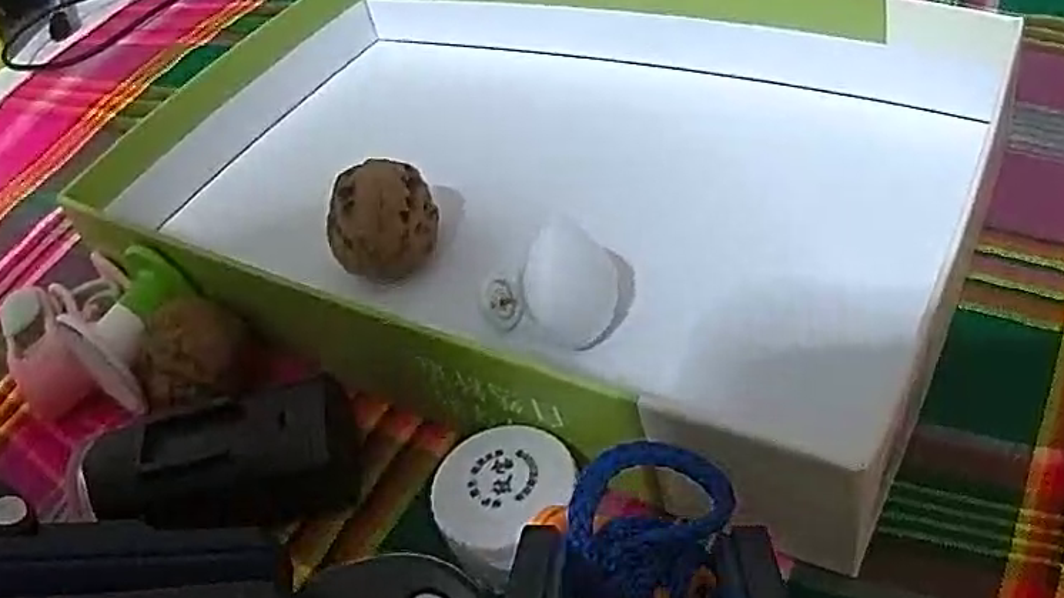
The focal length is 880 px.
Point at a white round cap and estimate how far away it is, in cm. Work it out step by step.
Pixel: (501, 480)
Endpoints: (452, 552), (544, 432)
Size in pixels = √((544 - 452)² + (552 - 432)²) = 151 px
Actual size ≈ 2.7 cm
Depth = focal length · actual size / size in pixels = 880 · 2.7 / 151 = 15.7 cm
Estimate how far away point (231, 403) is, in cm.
17.1
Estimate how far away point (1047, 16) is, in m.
0.276
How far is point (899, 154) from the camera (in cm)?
22.3
